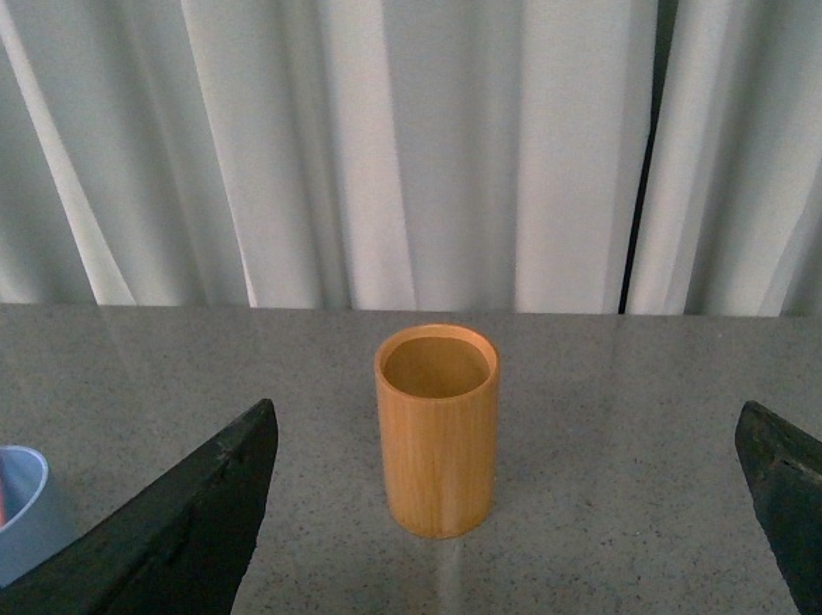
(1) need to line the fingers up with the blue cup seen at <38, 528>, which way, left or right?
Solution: Left
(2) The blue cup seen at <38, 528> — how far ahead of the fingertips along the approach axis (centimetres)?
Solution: 11.8 centimetres
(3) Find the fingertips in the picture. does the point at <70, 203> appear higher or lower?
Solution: Higher
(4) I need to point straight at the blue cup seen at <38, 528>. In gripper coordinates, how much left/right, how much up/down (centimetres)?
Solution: 23.1 centimetres left and 19.2 centimetres down
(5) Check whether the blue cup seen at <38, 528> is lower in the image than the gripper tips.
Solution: Yes
